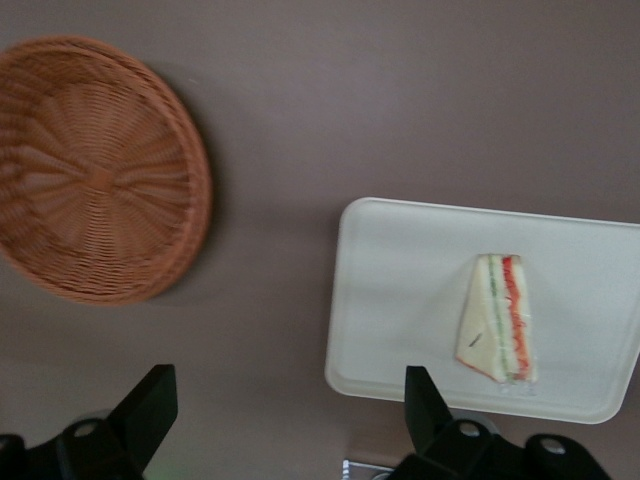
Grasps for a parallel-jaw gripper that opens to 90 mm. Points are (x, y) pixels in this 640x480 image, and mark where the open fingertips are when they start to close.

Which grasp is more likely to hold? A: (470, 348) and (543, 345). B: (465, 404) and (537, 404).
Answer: A

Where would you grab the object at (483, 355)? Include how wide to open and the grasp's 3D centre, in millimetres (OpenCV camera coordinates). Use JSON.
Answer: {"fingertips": [[467, 370], [541, 368]], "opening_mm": 82, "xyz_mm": [206, 141, 438]}

